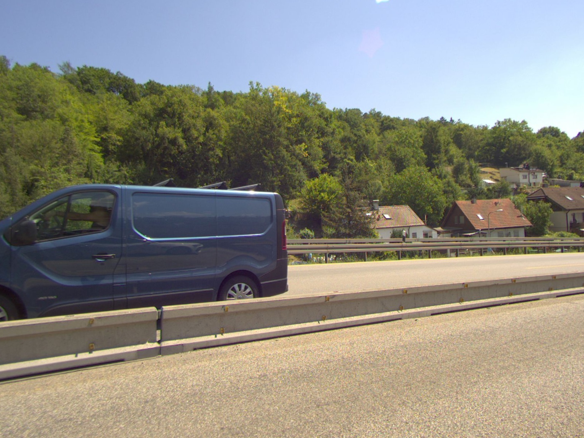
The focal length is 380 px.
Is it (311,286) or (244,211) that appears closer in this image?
(244,211)

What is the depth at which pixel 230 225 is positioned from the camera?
5.70 metres

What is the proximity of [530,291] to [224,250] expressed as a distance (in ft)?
21.3

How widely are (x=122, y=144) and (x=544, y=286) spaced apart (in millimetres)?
74118

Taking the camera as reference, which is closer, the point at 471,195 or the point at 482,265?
the point at 482,265

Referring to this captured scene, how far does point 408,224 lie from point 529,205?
23436 mm

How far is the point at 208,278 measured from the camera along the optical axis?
17.8ft

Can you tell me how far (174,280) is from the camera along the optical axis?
5250 mm

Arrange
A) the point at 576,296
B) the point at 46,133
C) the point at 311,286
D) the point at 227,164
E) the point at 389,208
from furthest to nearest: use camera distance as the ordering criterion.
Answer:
the point at 227,164 → the point at 389,208 → the point at 46,133 → the point at 576,296 → the point at 311,286

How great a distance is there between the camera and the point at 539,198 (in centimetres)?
6326

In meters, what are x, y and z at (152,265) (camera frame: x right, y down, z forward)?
(-1.88, 0.60, 5.07)

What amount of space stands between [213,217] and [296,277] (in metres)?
1.70

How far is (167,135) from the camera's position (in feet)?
213

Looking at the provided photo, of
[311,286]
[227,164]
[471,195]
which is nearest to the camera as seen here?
[311,286]

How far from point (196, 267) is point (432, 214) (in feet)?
217

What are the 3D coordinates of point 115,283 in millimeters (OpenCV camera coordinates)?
(-2402, 850, 5106)

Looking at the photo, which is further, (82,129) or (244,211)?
(82,129)

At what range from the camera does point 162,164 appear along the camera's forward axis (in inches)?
2785

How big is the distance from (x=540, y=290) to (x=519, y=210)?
209ft

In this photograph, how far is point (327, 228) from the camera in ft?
21.2

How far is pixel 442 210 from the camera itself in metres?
69.4

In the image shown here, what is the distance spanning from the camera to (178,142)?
65.2 metres

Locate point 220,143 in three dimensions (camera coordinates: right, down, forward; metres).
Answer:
(-14.28, -14.56, 75.07)
